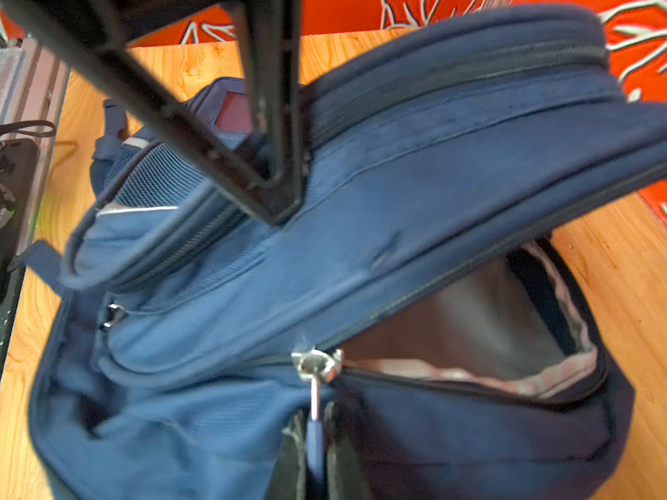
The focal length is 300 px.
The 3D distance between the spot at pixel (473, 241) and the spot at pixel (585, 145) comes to 5 centimeters.
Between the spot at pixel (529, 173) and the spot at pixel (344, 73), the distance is 7 centimeters.
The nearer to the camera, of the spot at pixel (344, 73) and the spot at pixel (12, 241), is the spot at pixel (344, 73).
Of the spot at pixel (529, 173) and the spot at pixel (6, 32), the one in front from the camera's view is the spot at pixel (529, 173).
